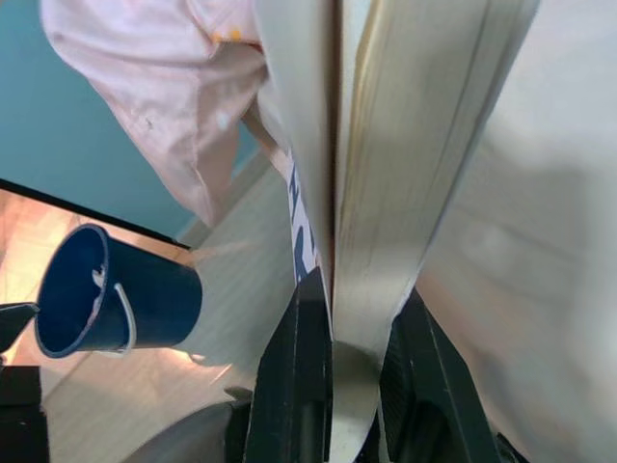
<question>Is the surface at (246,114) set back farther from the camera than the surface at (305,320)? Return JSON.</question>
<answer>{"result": true}</answer>
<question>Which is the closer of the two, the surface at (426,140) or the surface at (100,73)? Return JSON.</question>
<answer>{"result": "surface at (426,140)"}</answer>
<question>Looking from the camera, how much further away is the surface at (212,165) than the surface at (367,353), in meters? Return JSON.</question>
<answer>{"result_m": 0.292}</answer>
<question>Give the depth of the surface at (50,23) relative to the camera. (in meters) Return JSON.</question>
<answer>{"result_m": 0.319}</answer>
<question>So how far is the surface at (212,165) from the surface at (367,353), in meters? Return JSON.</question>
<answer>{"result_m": 0.319}</answer>
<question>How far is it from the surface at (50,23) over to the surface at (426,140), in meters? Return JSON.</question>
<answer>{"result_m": 0.380}</answer>
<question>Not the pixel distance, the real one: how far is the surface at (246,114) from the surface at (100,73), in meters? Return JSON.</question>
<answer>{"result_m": 0.125}</answer>
